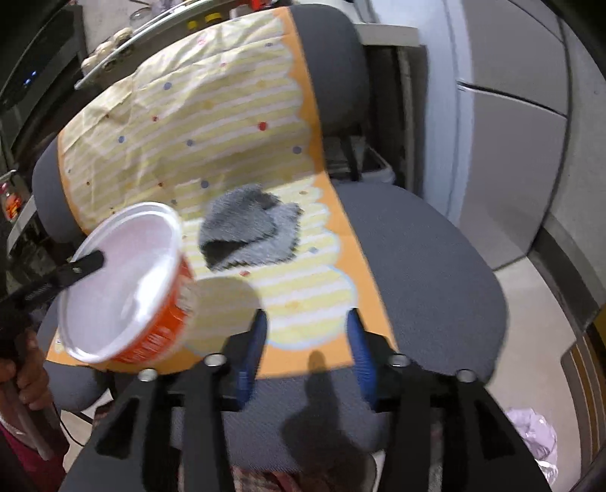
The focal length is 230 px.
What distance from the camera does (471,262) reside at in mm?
186

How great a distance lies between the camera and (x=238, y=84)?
0.28 m

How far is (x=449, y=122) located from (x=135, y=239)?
586 millimetres

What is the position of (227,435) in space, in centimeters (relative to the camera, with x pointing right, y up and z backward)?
(-5.9, -13.3, -13.1)

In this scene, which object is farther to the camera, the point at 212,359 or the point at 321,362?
the point at 321,362

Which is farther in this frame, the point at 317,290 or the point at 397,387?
the point at 317,290

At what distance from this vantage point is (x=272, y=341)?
0.18 meters

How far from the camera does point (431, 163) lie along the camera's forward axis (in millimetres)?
512

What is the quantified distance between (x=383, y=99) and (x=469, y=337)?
2.059 ft

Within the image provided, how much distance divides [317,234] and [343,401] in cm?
18.8

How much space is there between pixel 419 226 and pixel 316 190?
7.29 inches

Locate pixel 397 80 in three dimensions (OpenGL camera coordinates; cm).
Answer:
(21.0, 40.5, -38.8)

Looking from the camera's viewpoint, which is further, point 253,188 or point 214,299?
point 253,188

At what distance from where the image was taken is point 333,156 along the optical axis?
1.378 feet

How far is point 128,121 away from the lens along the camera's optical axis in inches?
10.88

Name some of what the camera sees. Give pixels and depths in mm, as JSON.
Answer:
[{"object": "cup", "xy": [125, 287], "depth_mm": 186}, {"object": "grey chair", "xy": [416, 265], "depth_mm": 204}, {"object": "grey cloth", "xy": [246, 231], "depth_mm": 282}]

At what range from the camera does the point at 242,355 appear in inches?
3.18

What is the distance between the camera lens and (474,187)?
405mm
